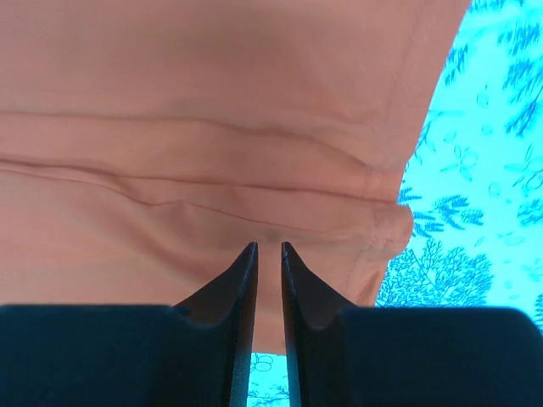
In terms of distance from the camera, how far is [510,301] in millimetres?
208

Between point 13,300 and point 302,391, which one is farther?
point 13,300

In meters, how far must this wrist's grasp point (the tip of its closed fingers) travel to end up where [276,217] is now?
0.02

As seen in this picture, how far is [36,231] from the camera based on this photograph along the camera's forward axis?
163mm

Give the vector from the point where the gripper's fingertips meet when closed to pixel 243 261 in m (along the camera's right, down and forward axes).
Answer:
(-0.008, 0.000, -0.032)

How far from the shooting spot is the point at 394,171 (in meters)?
0.16

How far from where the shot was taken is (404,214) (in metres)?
0.16

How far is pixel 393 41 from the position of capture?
14.0 cm

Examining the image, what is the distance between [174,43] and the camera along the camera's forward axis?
136 millimetres

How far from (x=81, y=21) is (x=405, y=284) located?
0.21 m

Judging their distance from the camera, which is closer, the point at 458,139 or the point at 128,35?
the point at 128,35

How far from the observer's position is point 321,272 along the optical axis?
7.18 inches

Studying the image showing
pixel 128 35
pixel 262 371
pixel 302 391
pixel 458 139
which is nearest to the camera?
pixel 302 391

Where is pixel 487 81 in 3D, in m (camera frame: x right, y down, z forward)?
(0.098, -0.057, 0.150)

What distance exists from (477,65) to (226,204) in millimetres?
131

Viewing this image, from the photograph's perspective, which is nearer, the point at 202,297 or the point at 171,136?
the point at 202,297

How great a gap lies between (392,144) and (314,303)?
0.330 feet

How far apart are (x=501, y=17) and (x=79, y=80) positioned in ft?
0.59

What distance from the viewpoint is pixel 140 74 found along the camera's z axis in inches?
5.52

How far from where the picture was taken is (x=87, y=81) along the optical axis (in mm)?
140

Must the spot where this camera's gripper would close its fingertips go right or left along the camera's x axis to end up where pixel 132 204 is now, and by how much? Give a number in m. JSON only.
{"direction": "left", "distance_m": 0.065}

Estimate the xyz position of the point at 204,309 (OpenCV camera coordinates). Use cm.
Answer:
(-1.5, 2.3, 7.6)

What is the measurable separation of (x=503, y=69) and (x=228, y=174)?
0.13 metres

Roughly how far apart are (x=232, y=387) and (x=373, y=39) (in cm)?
14.0

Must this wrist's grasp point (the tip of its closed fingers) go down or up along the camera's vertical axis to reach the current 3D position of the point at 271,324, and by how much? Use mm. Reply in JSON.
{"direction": "down", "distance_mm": 53}

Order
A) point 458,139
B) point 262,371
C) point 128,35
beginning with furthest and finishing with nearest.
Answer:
point 262,371 > point 458,139 > point 128,35

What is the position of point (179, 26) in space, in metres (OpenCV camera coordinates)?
(-0.037, -0.073, 0.134)
